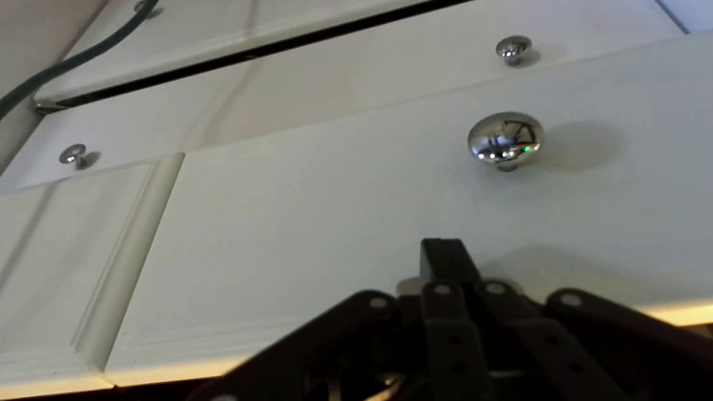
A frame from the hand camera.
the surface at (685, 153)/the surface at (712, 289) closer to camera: the surface at (712, 289)
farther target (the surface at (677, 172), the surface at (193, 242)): the surface at (193, 242)
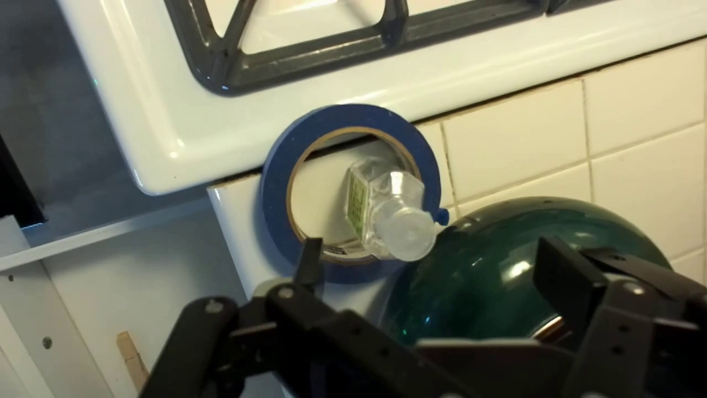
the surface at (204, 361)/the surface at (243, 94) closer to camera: the surface at (204, 361)
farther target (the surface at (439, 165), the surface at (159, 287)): the surface at (159, 287)
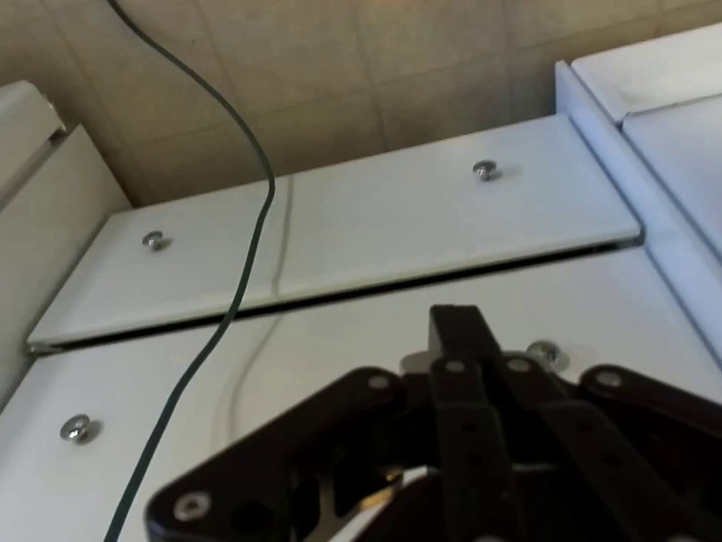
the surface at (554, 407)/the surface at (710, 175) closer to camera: the surface at (554, 407)
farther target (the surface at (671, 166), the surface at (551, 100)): the surface at (551, 100)
